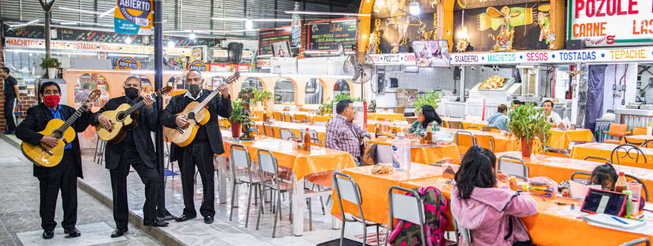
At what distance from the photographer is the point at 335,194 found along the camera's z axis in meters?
4.46

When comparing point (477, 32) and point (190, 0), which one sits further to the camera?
point (190, 0)

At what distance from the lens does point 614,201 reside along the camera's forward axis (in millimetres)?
3017

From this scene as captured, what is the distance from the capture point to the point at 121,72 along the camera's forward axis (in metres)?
12.3

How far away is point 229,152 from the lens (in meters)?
6.38

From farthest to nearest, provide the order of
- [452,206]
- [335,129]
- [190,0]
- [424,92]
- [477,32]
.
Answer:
[190,0]
[424,92]
[477,32]
[335,129]
[452,206]

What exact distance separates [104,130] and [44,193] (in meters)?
0.85

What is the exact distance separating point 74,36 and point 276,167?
1759cm

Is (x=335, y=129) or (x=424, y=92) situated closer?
(x=335, y=129)

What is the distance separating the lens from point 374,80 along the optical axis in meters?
17.2

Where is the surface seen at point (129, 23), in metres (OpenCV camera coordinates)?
(-2.01, -1.02, 5.64)

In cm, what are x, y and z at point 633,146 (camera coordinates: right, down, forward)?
(305, 23, 554)

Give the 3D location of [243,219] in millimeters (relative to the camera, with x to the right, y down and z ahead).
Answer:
(-878, 1023, 5890)

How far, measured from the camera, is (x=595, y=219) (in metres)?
2.90

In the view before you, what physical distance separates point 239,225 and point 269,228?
1.04 feet

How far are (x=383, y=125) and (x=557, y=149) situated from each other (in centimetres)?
271

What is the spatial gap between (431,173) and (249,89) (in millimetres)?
3010

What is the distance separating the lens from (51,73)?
11408mm

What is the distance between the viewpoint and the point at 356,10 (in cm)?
2244

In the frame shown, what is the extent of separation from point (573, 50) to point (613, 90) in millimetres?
2349

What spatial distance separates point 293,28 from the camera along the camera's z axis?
19.7 m

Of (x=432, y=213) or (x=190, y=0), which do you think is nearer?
(x=432, y=213)

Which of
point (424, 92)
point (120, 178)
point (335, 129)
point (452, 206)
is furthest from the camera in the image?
point (424, 92)
